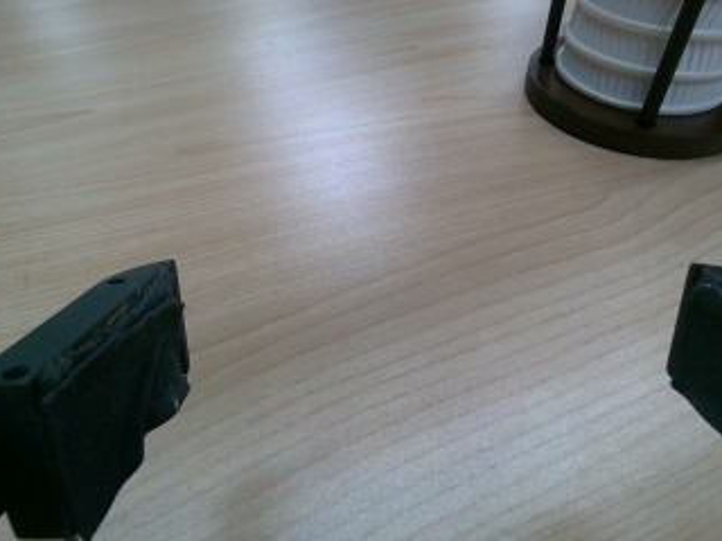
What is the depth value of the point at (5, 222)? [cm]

Maybe 18.4 cm.

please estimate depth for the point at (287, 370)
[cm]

Around 13.8 cm.

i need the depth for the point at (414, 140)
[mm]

Looks like 216 mm.

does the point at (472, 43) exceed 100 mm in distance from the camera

yes

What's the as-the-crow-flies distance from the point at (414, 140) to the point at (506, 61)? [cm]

approx 9.8 cm

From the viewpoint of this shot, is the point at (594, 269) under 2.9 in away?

no

